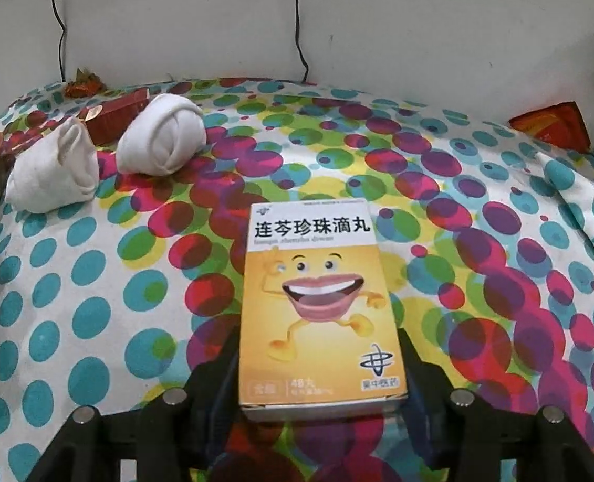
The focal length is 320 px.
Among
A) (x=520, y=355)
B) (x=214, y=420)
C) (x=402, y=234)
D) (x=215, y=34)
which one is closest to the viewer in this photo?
(x=214, y=420)

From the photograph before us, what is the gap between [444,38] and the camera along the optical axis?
0.22m

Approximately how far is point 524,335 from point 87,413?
0.17 metres

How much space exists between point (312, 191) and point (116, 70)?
13.85 inches

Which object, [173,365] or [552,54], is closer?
[173,365]

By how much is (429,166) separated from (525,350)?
0.450ft

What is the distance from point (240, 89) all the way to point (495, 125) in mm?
249

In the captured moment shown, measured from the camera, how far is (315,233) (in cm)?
12.7

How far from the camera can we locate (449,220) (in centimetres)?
17.2

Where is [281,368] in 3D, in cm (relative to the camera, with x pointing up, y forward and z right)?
(-3.9, 9.3, -0.5)

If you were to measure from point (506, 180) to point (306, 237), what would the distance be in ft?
0.55

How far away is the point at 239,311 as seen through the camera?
140 millimetres

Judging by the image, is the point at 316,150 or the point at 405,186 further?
the point at 316,150

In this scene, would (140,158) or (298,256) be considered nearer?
(298,256)

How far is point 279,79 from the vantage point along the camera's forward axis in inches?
11.81

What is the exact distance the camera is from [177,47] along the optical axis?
298mm

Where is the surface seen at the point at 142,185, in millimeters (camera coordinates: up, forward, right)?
(38, 202, -107)

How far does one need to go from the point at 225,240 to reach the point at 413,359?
112mm

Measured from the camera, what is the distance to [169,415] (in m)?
0.07

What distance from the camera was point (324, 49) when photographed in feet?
0.87

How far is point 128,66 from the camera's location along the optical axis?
32.9cm

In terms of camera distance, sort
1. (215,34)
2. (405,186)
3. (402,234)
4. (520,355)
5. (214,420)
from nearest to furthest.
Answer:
1. (214,420)
2. (520,355)
3. (402,234)
4. (405,186)
5. (215,34)

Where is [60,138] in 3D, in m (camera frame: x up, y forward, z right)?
(0.067, 0.161, -0.155)
